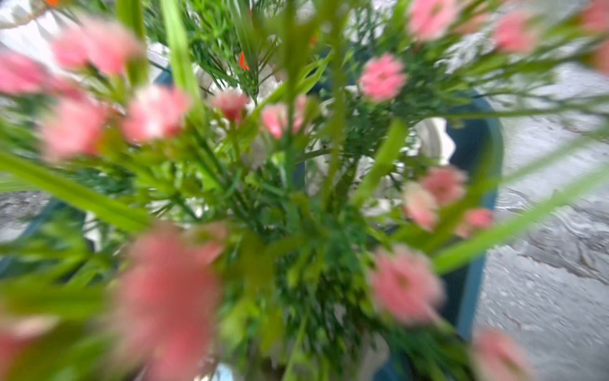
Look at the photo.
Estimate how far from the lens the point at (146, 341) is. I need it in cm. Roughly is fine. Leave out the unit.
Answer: 3
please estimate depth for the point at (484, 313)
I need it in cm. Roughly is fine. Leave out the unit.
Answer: 16
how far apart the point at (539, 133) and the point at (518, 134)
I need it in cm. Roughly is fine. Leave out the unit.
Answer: 2
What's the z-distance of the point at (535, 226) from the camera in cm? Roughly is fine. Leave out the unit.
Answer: 18
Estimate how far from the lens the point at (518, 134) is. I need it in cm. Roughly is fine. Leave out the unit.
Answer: 21
